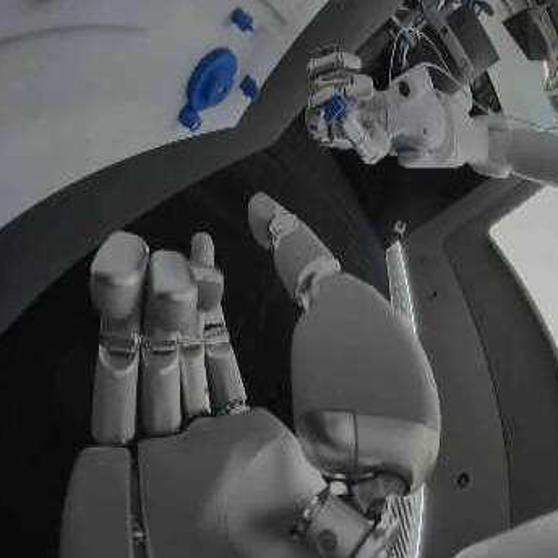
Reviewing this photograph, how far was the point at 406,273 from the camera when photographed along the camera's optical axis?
2612mm

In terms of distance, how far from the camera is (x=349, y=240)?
2.115m

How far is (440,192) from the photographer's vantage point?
261.3cm

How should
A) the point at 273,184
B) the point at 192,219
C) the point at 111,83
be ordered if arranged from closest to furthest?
the point at 111,83 → the point at 192,219 → the point at 273,184

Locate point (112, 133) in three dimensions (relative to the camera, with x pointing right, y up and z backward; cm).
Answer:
(-13.1, 9.7, -12.8)

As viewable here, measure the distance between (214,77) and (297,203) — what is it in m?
1.412

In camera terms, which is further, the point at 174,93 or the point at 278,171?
the point at 278,171

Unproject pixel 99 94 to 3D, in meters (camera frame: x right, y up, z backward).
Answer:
(-0.113, 0.099, -0.092)

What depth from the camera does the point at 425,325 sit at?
5.925 ft

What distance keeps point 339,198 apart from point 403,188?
126.1 cm

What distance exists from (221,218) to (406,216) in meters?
3.030

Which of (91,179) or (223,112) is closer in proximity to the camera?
(91,179)

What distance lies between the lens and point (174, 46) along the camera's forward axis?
116 mm

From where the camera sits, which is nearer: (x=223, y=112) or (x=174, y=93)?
(x=174, y=93)

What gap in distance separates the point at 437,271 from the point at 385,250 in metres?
1.192

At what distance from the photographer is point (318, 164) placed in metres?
2.194

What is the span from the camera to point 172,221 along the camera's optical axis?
72.5 centimetres

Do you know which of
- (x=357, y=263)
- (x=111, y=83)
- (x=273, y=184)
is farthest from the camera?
(x=357, y=263)

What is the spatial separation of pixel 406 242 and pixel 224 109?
135.24 inches

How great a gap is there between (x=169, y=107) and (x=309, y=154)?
2.137 metres

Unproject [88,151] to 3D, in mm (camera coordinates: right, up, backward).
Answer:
(-143, 81, -116)

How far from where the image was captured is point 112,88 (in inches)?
3.85

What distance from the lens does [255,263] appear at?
979mm
